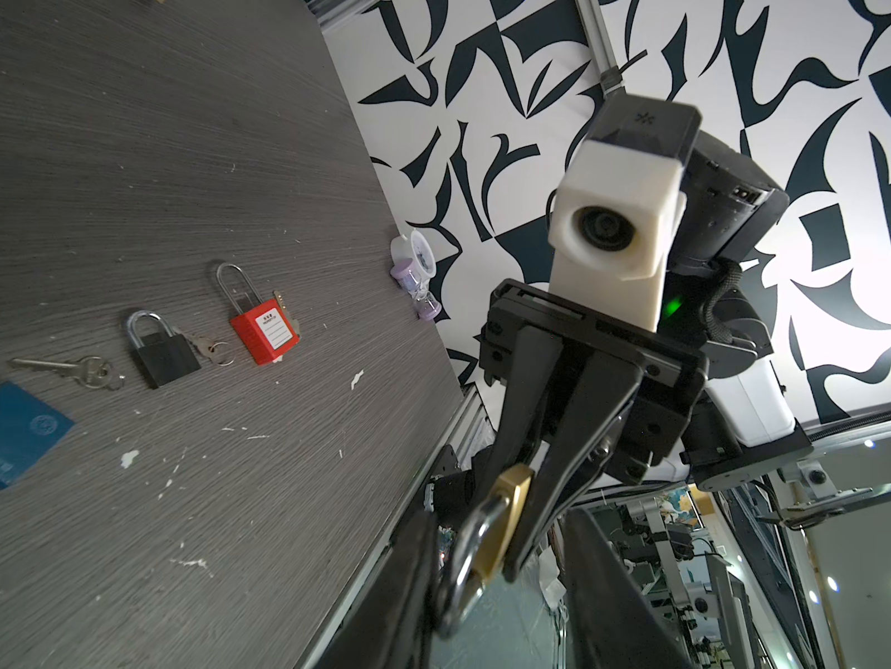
In this photo, the way the red padlock at (264, 326) must go, left or right, to reach the key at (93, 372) is left.
the key is the destination; in depth from the camera, the red padlock at (264, 326) goes closer
